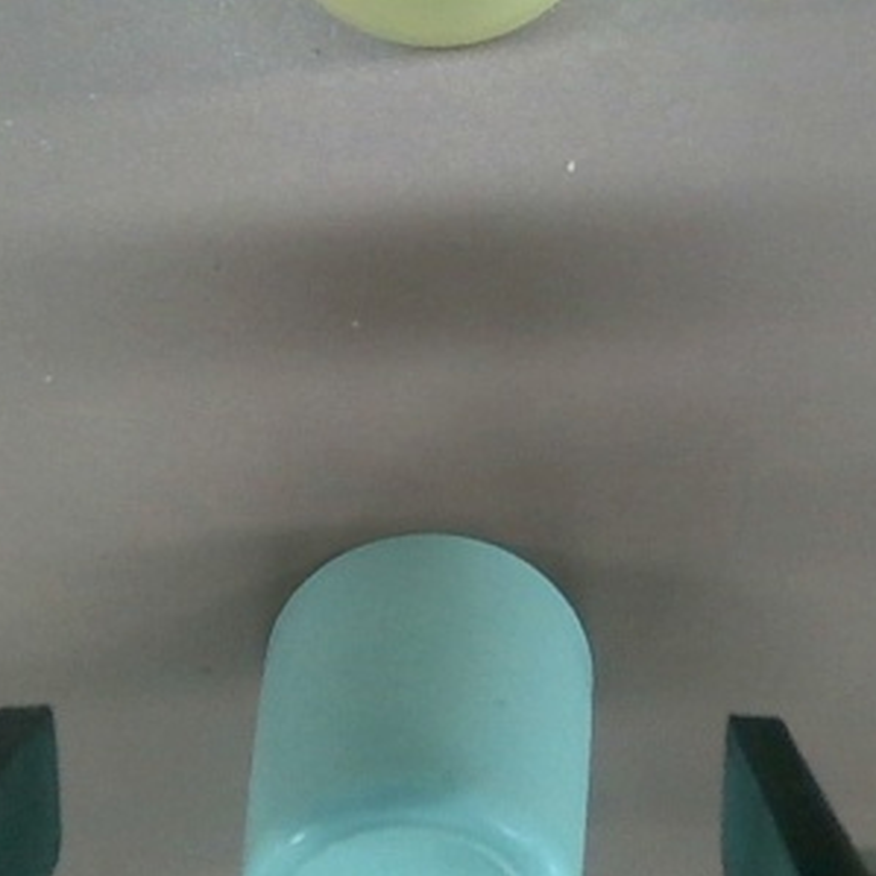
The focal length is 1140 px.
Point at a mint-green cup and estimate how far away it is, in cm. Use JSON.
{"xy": [426, 692], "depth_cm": 20.0}
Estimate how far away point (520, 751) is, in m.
0.20
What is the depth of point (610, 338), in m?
0.24
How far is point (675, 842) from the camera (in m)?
0.27
